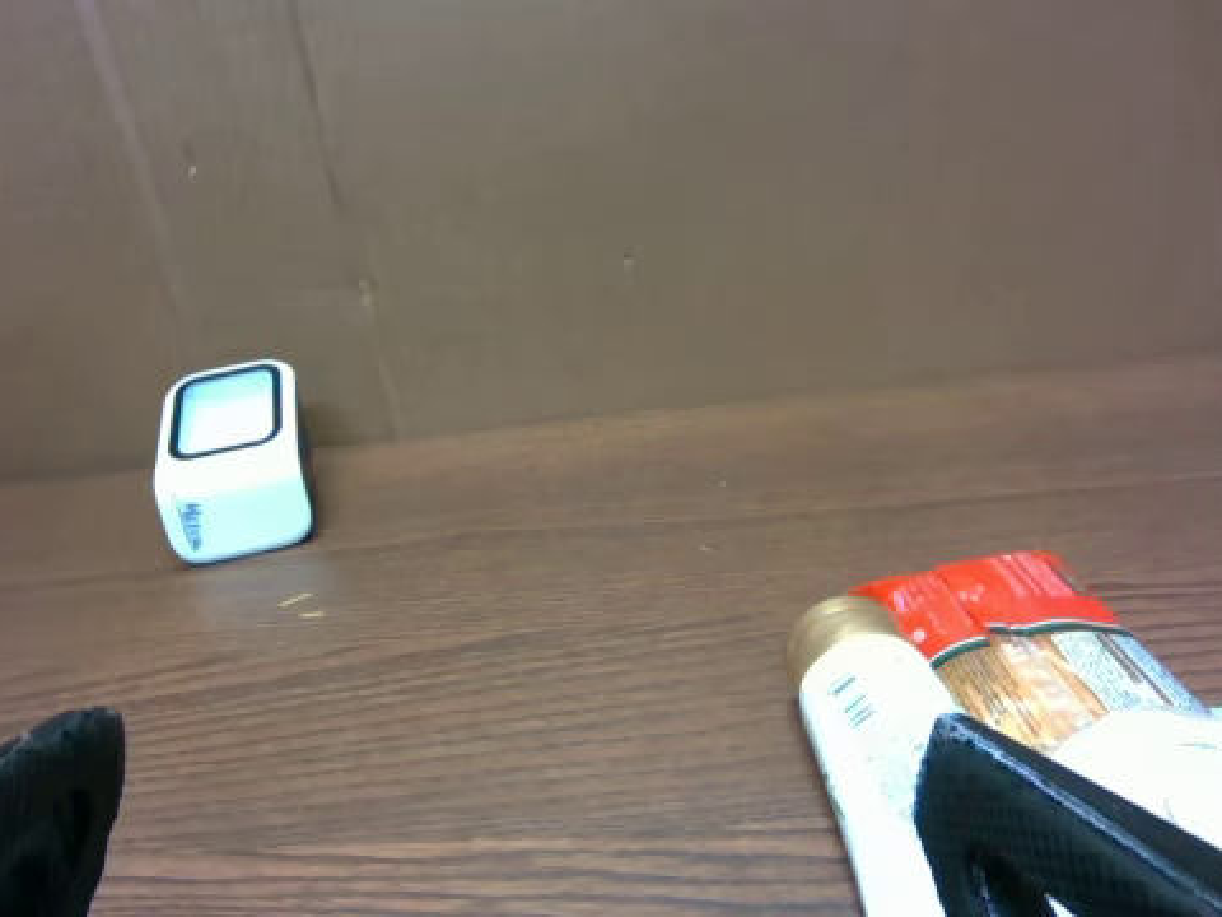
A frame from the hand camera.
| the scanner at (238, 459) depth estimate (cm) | 51 |
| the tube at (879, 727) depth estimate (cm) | 27 |
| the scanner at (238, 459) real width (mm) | 93 |
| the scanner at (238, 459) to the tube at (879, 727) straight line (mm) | 389 |
